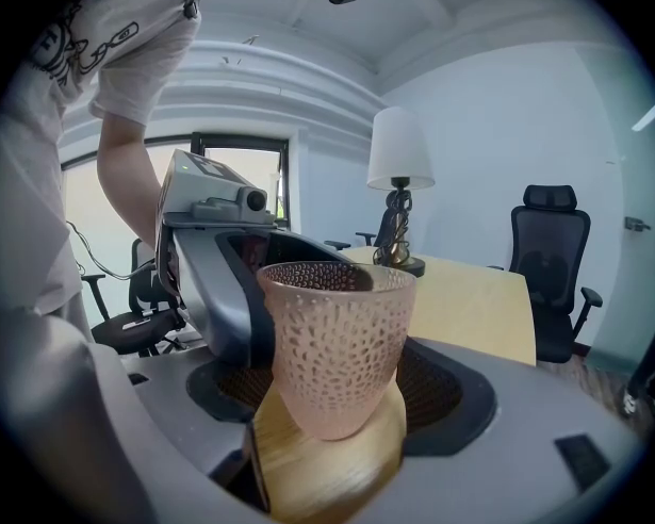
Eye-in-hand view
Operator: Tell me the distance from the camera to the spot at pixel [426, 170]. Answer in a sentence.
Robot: It's 26.1 centimeters away.
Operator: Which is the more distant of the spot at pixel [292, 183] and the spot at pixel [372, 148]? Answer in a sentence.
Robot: The spot at pixel [292, 183] sits farther back.
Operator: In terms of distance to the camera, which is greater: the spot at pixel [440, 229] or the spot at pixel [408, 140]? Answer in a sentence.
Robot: The spot at pixel [440, 229], it's more distant.
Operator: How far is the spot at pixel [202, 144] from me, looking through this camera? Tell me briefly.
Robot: Estimated at 106.4 centimeters.
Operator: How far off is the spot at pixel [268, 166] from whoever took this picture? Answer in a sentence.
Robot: I'd say 154.0 centimeters.
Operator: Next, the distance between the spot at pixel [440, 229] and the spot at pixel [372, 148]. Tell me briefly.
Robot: About 133.1 centimeters apart.
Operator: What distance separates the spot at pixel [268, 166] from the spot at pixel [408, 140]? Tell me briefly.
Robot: Straight line: 170.3 centimeters.
